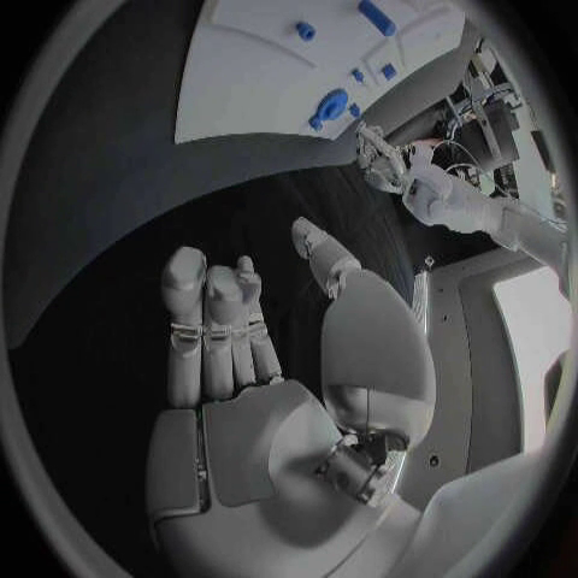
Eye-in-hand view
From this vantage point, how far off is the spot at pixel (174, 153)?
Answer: 14.2 cm, roughly.
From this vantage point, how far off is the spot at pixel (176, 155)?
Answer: 14.8 cm, roughly.
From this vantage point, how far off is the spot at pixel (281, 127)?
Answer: 21.8 cm, roughly.
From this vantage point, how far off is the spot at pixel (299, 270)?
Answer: 78.1 cm, roughly.
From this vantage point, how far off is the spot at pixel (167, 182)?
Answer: 17.3 cm, roughly.
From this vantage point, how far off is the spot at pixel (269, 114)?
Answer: 17.9 cm, roughly.
